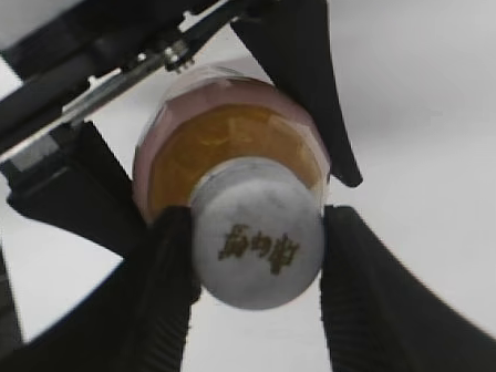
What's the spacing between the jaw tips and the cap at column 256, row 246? 0.6 cm
